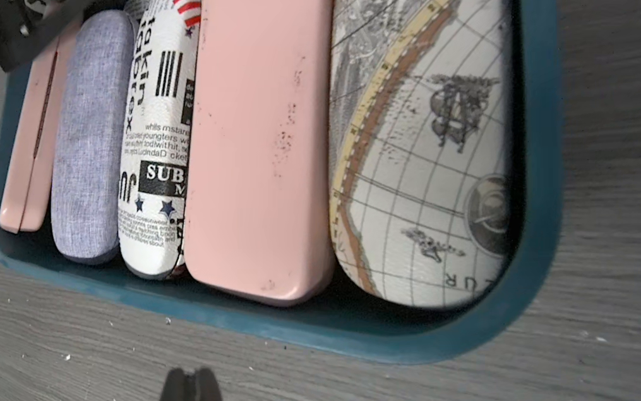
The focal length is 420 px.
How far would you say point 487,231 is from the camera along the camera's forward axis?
0.153 metres

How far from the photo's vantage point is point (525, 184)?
14.9cm

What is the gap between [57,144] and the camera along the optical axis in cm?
25.3

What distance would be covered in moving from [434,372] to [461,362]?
0.042 feet

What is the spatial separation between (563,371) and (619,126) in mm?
90

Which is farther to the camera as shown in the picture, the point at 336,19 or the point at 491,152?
the point at 336,19

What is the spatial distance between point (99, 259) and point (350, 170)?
17.3 centimetres

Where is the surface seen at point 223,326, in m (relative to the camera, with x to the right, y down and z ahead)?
(-0.043, 0.050, 0.184)

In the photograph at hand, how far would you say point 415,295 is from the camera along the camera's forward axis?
162 millimetres

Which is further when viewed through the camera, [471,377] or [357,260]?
[471,377]

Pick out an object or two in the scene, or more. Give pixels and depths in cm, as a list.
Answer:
- map-print case (424, 78): 15.7 cm
- flat pink case (260, 105): 18.5 cm
- narrow pink case (30, 130): 25.1 cm
- lavender case (89, 130): 24.3 cm

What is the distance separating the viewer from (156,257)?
210mm

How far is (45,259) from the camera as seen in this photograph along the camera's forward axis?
10.32 inches

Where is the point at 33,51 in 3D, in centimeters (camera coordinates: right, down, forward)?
(-17.7, -8.5, 22.0)

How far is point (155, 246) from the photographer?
209 millimetres

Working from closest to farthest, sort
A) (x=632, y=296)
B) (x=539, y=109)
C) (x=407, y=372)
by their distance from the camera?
1. (x=539, y=109)
2. (x=632, y=296)
3. (x=407, y=372)

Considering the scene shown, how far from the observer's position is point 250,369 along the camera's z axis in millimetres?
261

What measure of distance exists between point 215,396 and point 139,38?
20.5cm
